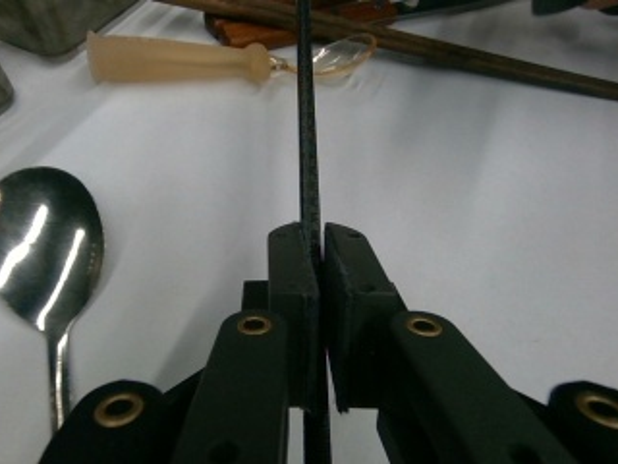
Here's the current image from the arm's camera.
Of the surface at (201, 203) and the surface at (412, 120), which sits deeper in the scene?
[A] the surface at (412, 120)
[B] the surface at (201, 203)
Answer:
A
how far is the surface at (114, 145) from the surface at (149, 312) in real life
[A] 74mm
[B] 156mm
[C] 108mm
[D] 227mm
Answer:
A
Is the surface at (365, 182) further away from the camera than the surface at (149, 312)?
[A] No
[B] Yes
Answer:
B
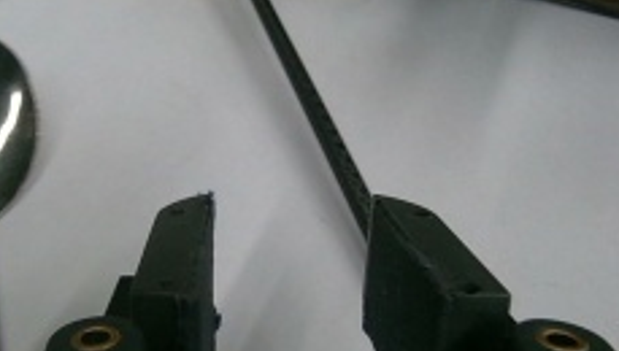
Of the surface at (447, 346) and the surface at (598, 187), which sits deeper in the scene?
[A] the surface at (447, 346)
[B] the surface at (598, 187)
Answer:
B
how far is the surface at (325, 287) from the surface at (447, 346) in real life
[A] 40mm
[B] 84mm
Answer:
B
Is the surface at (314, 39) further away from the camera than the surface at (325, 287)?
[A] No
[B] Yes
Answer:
B
